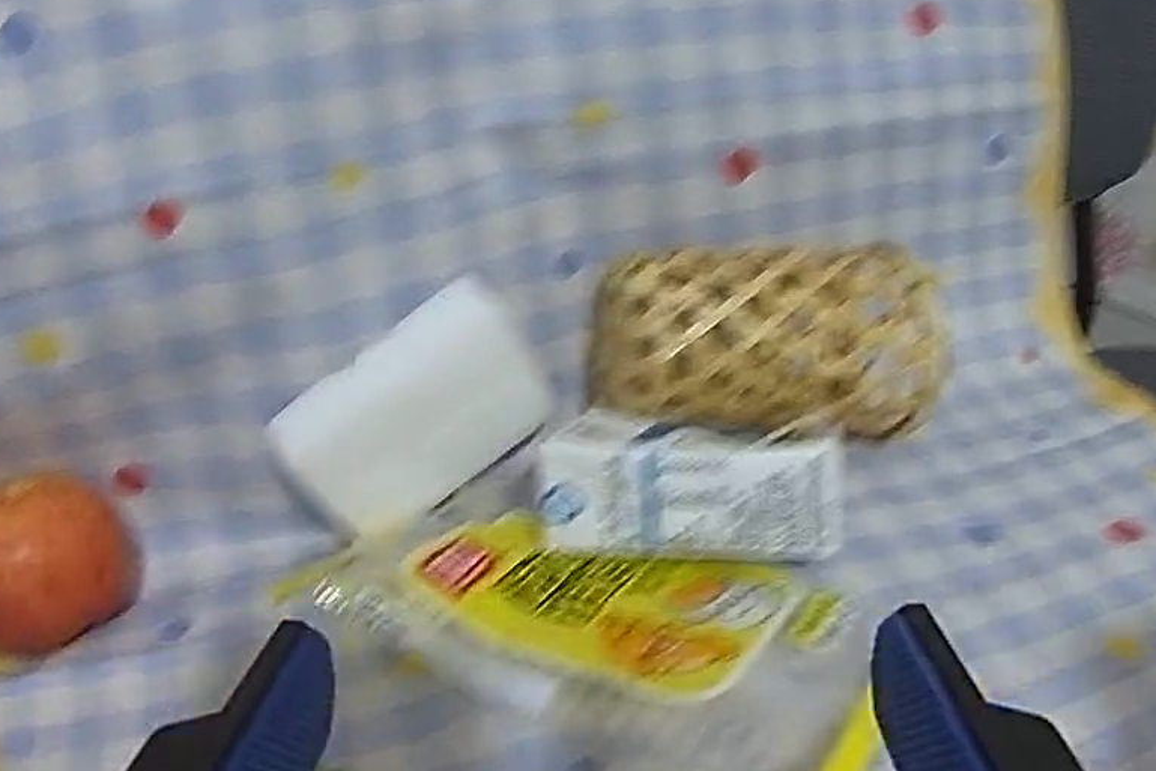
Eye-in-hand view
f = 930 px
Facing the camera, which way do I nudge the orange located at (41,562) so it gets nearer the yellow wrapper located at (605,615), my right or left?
Left.
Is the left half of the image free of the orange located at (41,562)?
No.
